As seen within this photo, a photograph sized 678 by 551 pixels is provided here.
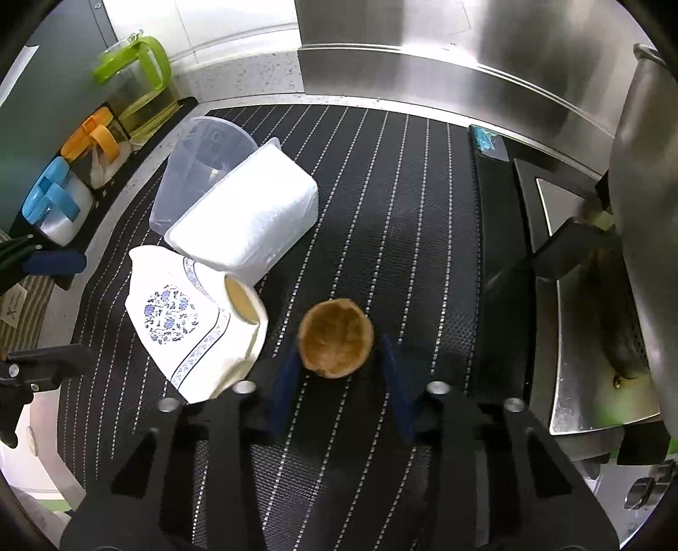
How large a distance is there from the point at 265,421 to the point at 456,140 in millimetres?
244

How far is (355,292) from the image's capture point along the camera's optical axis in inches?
5.64

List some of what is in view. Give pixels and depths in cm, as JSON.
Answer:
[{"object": "black striped mat", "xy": [407, 204], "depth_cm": 16.7}, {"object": "white plastic box", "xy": [246, 221], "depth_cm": 11.2}, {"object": "steel backsplash", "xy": [424, 64], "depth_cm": 17.8}]

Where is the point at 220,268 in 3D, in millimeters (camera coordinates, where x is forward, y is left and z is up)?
(107, 52, 3)

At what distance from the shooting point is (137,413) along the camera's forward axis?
0.116 meters

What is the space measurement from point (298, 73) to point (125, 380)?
1.065 feet

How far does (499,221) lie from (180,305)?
211mm

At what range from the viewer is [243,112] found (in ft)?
0.793

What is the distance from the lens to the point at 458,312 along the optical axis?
0.134m

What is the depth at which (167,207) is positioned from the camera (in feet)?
0.429

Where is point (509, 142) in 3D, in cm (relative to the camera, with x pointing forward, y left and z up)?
(19.0, -16.4, 13.0)

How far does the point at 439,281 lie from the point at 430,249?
2.1 cm

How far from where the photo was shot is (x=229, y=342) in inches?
4.84

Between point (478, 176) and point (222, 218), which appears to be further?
point (478, 176)

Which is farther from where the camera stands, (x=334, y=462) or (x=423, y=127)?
(x=423, y=127)

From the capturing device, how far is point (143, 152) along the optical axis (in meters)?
0.230

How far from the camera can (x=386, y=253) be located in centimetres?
15.2

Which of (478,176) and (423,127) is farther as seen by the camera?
(423,127)
